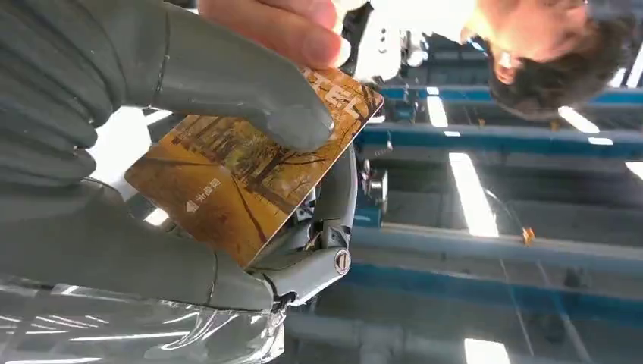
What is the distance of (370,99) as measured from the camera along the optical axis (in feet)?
0.44

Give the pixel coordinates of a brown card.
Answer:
(251, 171)

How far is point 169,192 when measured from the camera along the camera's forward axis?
11.4cm

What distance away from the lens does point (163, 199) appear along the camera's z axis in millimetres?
114

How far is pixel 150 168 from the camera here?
0.12m
